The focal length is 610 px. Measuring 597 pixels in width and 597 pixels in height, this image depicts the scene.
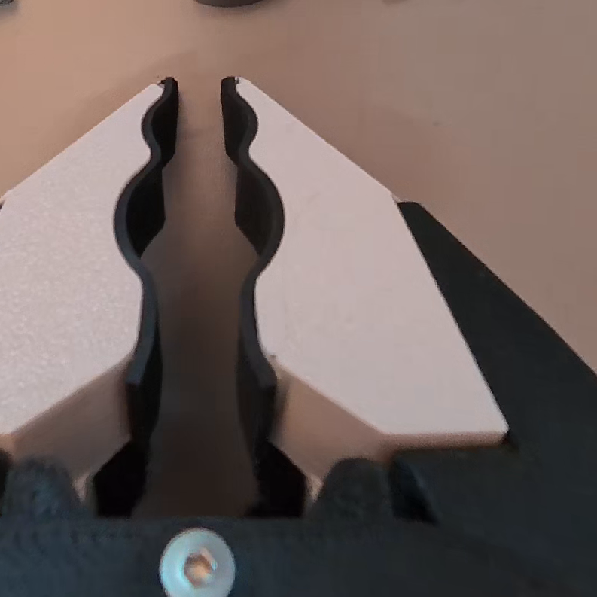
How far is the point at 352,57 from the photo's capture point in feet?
0.496

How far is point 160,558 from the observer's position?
2.20 inches

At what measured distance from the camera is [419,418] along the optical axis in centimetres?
7.2

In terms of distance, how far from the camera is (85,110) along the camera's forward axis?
0.459 feet

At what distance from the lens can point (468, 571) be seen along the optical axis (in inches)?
2.31

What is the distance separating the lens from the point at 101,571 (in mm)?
54

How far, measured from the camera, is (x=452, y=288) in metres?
0.086
